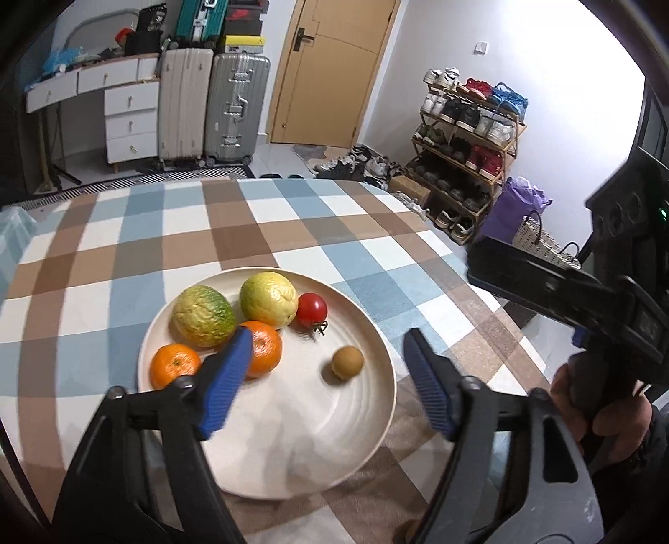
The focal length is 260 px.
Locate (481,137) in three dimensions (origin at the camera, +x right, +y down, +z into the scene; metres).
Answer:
(0.992, -0.808, 1.312)

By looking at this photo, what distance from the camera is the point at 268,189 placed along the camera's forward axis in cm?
47.3

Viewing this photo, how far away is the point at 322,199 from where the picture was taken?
1.620 ft

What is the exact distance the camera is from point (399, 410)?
212mm

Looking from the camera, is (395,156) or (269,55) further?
(395,156)

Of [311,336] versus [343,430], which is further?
[311,336]

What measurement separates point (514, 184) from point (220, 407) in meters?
1.725

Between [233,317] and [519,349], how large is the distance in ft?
1.335

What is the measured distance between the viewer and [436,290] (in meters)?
0.367

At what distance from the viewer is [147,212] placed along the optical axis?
33.4 centimetres

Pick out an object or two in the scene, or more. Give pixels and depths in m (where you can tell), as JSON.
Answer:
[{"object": "shoe rack", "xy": [472, 137]}, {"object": "red tomato", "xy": [312, 310], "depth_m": 0.243}, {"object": "yellow fruit", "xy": [269, 298], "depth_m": 0.215}, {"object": "green-yellow bumpy fruit", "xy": [203, 316], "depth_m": 0.185}, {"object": "checked table", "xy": [251, 234], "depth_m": 0.358}, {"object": "brown kiwi", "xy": [347, 362], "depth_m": 0.213}]

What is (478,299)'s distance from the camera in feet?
1.241

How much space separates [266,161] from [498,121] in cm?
182.3

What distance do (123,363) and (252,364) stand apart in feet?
0.437

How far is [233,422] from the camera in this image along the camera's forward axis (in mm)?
167

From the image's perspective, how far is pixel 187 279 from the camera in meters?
0.267

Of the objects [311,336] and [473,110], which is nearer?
[311,336]

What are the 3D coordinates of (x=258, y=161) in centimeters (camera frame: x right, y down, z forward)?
(-59.2, -84.8, 200.0)
